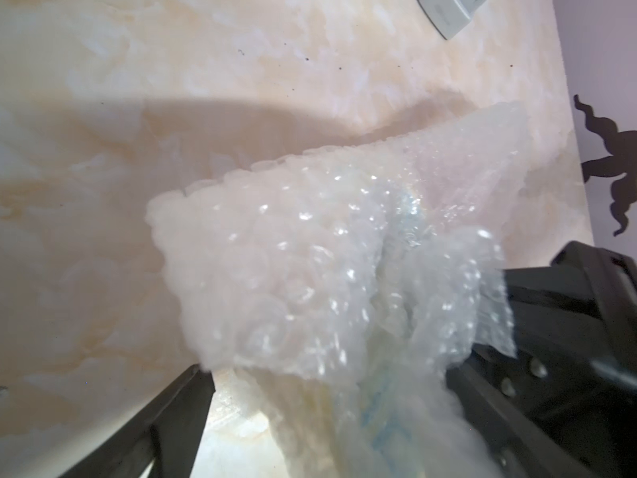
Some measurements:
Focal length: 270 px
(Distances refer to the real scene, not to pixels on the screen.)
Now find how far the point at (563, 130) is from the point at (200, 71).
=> Approximately 527 millimeters
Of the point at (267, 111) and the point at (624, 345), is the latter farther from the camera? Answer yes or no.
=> No
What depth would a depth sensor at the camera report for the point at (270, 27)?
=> Approximately 154 millimeters
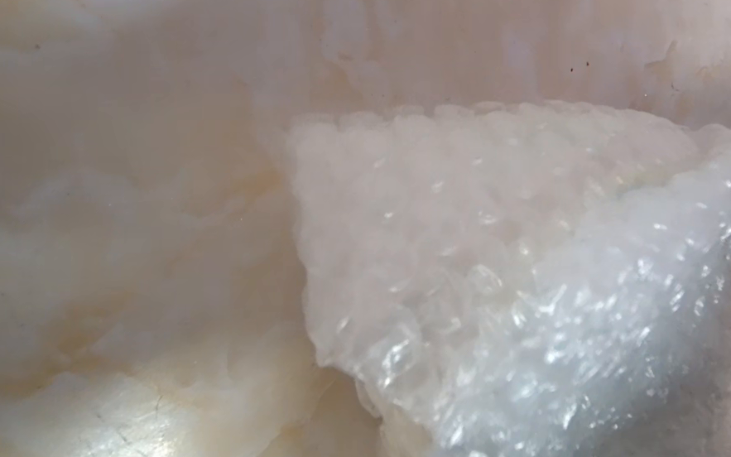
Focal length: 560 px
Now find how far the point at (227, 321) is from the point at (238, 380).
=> Approximately 14 millimeters
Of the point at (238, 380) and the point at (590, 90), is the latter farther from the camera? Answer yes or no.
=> Yes
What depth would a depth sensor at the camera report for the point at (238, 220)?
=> Approximately 129 millimeters
